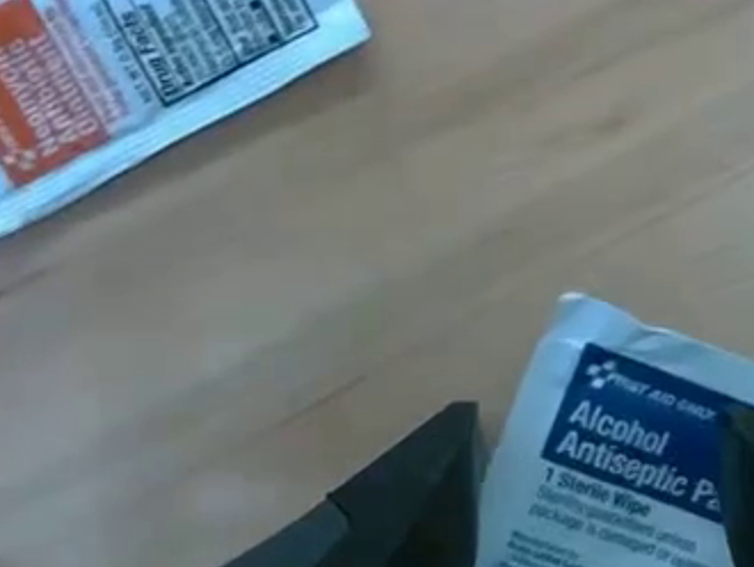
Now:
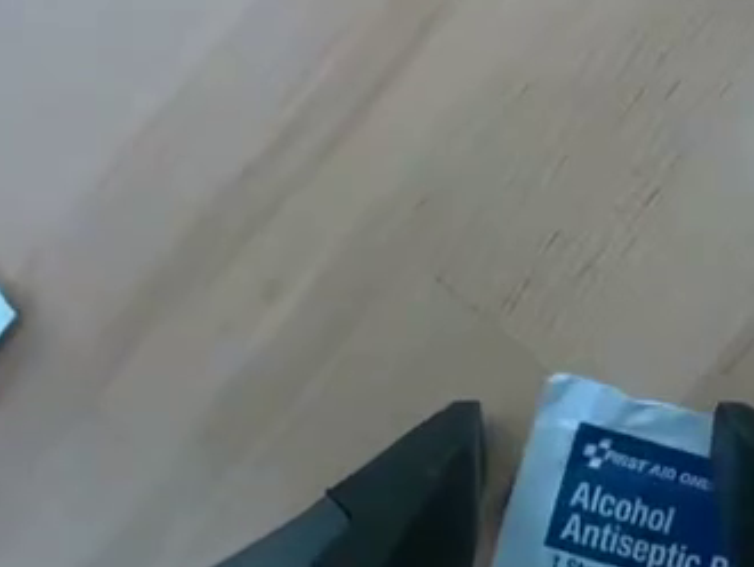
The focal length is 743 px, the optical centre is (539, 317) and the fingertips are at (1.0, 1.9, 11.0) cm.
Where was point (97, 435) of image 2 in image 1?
[391, 188]
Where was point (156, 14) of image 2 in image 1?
out of view
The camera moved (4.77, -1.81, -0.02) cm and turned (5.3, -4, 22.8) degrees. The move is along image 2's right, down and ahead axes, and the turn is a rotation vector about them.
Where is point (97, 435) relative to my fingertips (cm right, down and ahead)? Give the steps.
In image 1: (391, 188)
Lens distortion: small
Corrected for the turn = (391, 188) rotated by (-5.3, 4, -22.8) degrees = (420, 313)
Shift in x = 420 - 97 = 323 px
Pixels from centre = 420 - 539 = -119 px
Depth = (focal length * move right - pixels from centre * move ahead) / shift = (743 * 4.77 - (-119) * (-0.02)) / 323 = (3544.11 - 2.38) / 323 = 3541.73 / 323 = 11.0 cm
Right of the camera = (x - centre x) * depth / focal length = (97 - 539) * 11.0 / 743 = -6.5 cm
Down from the camera = (y - centre y) * depth / focal length = (435 - 317) * 11.0 / 743 = 1.7 cm
From the fingertips = (right, down, depth) - fingertips = (-6.5, 1.7, 11.0) - (1.0, 1.9, 11.0) = (-7.5, -0.2, 0.0) cm
If I closed now, would that point be between the fingertips? no
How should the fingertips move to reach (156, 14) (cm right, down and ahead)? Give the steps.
In image 1: out of view, so can't triangulate
Depth: about 10.9 cm
Right of the camera = (x - centre x) * depth / focal length = (156 - 539) * 10.9 / 743 = -5.6 cm
Down from the camera = (y - centre y) * depth / focal length = (14 - 317) * 10.9 / 743 = -4.4 cm
From the fingertips = (right, down, depth) - fingertips = (-5.6, -4.4, 10.9) - (1.0, 1.9, 11.0) = (-6.6, -6.3, -0.1) cm
If I closed now, would that point be between the fingertips? no
